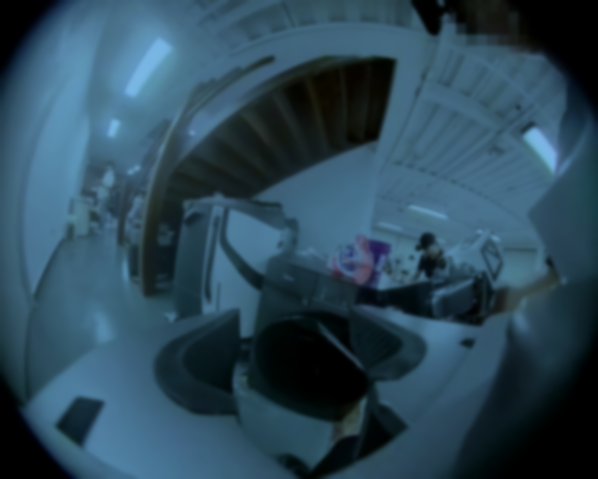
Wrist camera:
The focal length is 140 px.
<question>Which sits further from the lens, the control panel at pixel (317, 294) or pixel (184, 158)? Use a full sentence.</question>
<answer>Seen from the camera, of pixel (184, 158) and the control panel at pixel (317, 294) the further one is pixel (184, 158).</answer>
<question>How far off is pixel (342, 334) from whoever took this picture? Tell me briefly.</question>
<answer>The distance from the camera to pixel (342, 334) is 404mm.</answer>
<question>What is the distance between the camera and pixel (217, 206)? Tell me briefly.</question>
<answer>Measured from the camera, pixel (217, 206) is 738mm away.</answer>
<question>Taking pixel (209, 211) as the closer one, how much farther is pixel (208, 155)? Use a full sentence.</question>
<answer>From the camera, pixel (208, 155) is more distant than pixel (209, 211) by 407mm.</answer>
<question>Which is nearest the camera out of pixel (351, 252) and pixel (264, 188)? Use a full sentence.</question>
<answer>In the comparison between pixel (351, 252) and pixel (264, 188), the closer to the camera is pixel (351, 252).</answer>
